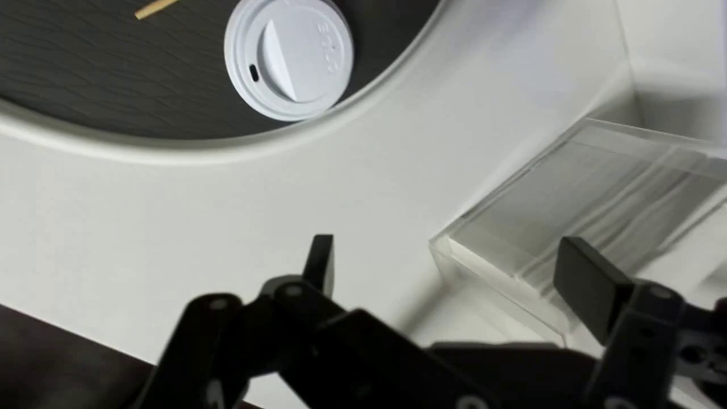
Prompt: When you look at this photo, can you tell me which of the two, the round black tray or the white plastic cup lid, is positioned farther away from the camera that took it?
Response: The white plastic cup lid is further away.

